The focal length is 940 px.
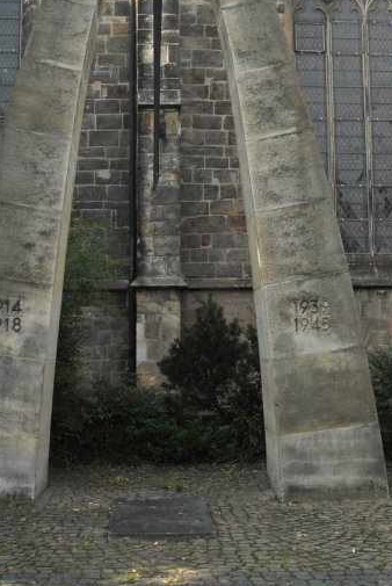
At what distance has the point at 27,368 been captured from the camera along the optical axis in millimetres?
7092

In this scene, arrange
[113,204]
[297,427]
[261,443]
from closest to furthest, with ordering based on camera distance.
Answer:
[297,427]
[261,443]
[113,204]

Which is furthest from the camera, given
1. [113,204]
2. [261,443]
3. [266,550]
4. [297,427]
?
[113,204]

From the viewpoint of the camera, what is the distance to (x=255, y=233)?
7485 mm

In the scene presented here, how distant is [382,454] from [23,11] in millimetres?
9863

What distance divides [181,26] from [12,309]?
26.1ft

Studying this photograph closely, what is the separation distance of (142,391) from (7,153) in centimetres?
333

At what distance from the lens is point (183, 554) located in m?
5.72

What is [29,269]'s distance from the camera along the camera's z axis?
7.17 meters

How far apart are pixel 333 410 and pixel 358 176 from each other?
7839 millimetres

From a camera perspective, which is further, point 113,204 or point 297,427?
point 113,204

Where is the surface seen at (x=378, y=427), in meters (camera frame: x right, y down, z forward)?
(1.37, 1.00, 7.22)

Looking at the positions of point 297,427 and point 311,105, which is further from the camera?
point 311,105

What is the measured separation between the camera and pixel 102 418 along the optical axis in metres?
9.30

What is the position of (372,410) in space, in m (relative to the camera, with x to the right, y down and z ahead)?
(1.34, 0.87, 7.25)

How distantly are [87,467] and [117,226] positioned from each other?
514 cm

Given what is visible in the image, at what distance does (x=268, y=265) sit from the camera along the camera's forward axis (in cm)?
739

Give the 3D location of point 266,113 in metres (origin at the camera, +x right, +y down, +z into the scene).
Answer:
(0.57, -1.47, 7.55)

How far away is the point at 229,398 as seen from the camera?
31.1 ft

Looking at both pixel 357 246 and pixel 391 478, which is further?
pixel 357 246

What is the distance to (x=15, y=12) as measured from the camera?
1444 cm

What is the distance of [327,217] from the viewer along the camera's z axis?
7386mm

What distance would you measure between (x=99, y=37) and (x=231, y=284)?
170 inches
